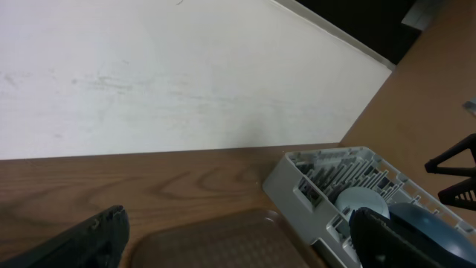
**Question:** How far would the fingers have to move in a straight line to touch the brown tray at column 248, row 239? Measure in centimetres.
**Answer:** 37.0

